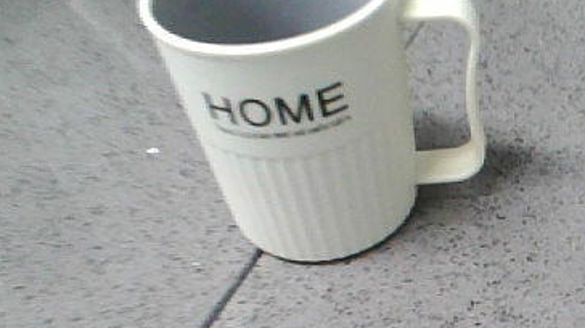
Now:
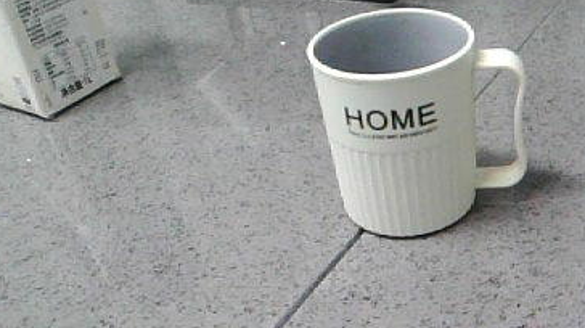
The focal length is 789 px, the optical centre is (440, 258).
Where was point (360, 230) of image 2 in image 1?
[258, 252]
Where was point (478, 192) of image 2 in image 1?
[420, 189]
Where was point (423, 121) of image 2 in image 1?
[327, 110]
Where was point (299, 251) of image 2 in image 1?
[171, 288]
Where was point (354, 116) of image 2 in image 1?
[220, 107]
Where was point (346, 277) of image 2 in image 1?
out of view
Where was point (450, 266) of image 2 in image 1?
[385, 308]
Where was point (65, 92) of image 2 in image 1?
out of view
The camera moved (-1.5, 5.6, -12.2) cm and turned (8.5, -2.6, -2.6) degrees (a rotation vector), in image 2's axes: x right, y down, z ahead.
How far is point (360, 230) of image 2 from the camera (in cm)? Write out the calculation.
Match in image 1: (258, 252)
Lens distortion: small
Corrected for the turn = (258, 252) rotated by (-8.5, 2.6, 2.6) degrees = (292, 362)
Disparity in y = 362 - 230 = 132 px
Pixels from centre = 362 - 258 = 104 px
Depth = (focal length * move down - pixels from centre * move ahead) / disparity = (789 * 5.6 - 104 * (-12.2)) / 132 = (4418.4 - (-1268.8)) / 132 = 5687.2 / 132 = 43.1 cm
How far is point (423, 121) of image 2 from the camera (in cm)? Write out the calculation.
Match in image 1: (327, 110)
Lens distortion: small
Corrected for the turn = (327, 110) rotated by (-8.5, 2.6, 2.6) degrees = (369, 225)
Disparity in y = 225 - 121 = 104 px
Pixels from centre = 225 - 258 = -33 px
Depth = (focal length * move down - pixels from centre * move ahead) / disparity = (789 * 5.6 - (-33) * (-12.2)) / 104 = (4418.4 - 402.6) / 104 = 4015.8 / 104 = 38.6 cm
